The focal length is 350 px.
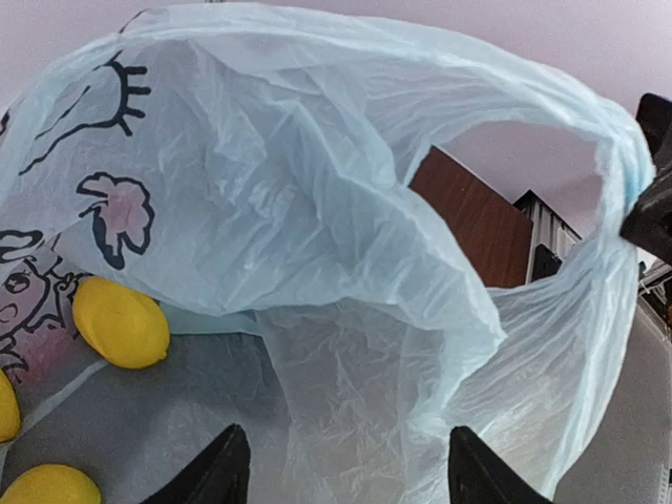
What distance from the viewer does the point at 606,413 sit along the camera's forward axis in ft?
1.30

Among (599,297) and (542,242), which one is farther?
(542,242)

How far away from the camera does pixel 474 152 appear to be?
57.3 centimetres

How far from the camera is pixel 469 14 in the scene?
0.41m

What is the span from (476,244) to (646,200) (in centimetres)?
38.6

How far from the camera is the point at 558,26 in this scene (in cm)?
36.2

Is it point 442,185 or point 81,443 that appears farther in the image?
point 442,185

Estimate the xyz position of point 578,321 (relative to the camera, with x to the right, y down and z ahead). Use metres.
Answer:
(0.084, 0.021, 0.108)

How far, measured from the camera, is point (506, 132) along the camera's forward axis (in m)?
0.52

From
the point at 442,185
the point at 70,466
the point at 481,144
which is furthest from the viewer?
the point at 481,144

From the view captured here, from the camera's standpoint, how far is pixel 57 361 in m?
0.22

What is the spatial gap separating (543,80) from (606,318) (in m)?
0.08

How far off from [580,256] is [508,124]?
492mm

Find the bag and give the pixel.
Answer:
(315,210)

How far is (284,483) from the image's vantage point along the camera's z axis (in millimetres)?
237

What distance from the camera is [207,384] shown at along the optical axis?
259mm

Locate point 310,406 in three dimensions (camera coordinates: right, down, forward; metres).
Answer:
(-0.028, 0.116, 0.268)

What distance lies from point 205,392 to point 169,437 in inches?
1.89
